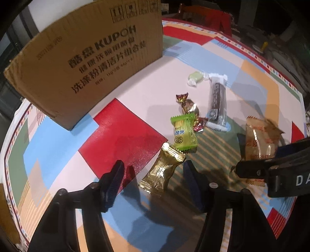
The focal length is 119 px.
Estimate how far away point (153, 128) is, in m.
0.150
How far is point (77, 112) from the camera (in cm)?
15.1
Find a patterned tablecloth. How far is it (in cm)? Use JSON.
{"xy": [58, 143], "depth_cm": 15.4}
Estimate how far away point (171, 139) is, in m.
0.142
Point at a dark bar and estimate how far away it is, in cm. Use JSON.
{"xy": [216, 105], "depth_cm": 13.9}
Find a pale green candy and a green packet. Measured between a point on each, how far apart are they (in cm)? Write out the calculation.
Pale green candy: at (195, 77), depth ~ 16.8 cm
Green packet: at (183, 134), depth ~ 12.8 cm
Difference across the image ~ 9.5 cm
Depth difference = 16.8 - 12.8 = 4.0 cm
Total distance = sqrt(difference across the image**2 + depth difference**2) = sqrt(9.5**2 + 4.0**2) = 10.3 cm
